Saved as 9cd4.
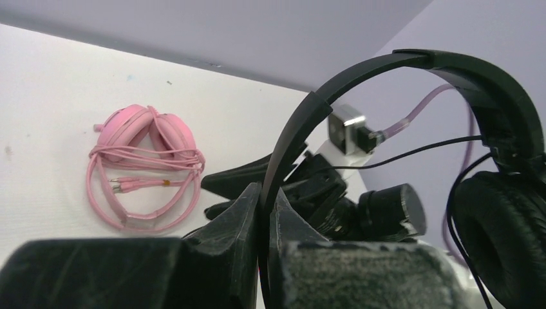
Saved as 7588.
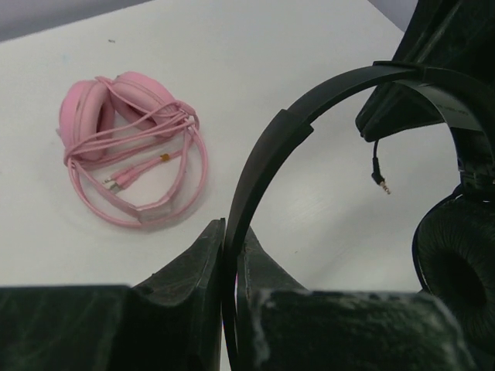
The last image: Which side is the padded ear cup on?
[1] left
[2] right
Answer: [2] right
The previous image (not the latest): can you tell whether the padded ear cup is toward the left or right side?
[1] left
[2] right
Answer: [1] left
